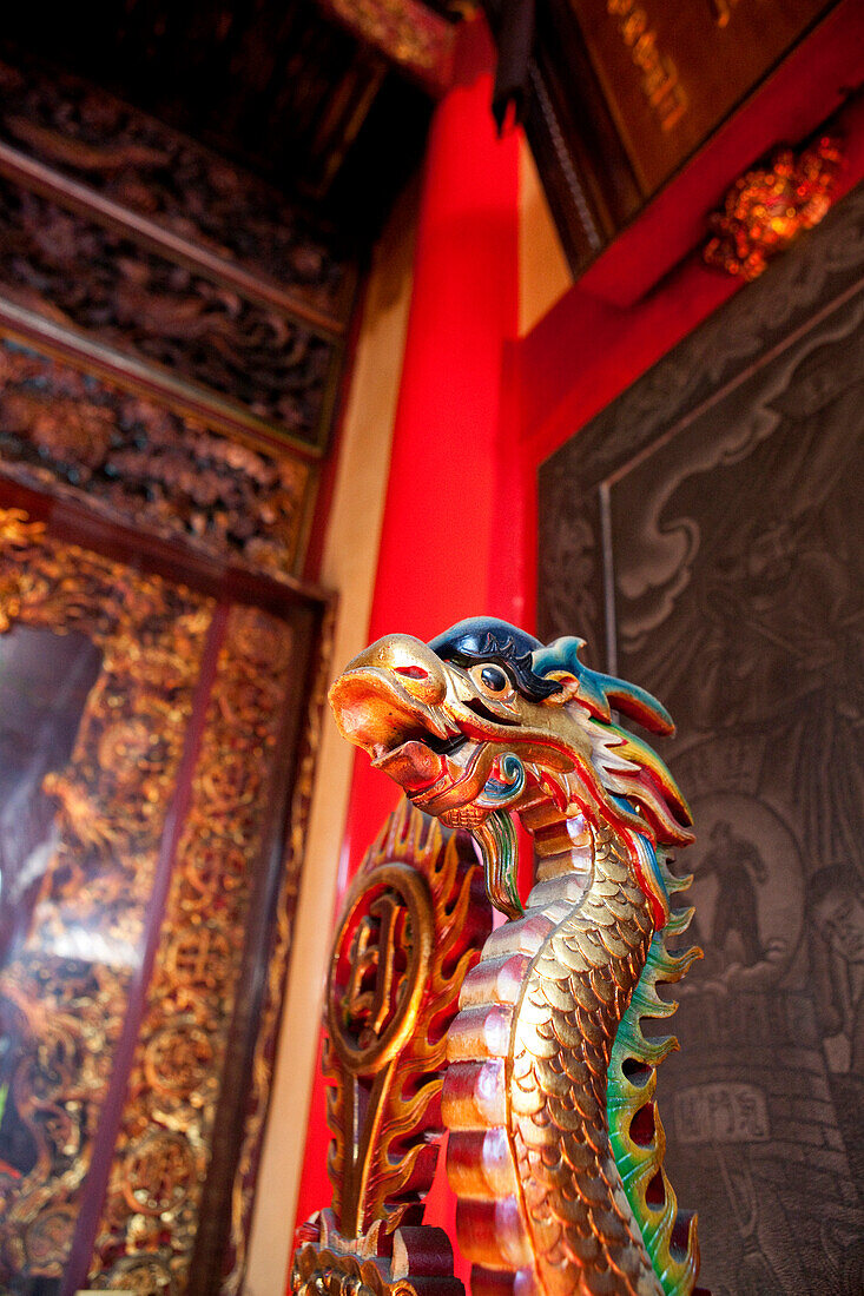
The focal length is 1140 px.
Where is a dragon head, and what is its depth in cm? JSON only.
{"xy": [506, 728], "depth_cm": 62.6}
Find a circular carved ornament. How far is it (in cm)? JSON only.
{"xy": [378, 967], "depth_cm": 73.1}
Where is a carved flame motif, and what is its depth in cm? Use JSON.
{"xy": [395, 1018], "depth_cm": 69.3}
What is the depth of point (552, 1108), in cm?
55.9
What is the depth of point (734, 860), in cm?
103.9
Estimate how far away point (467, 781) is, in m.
0.61
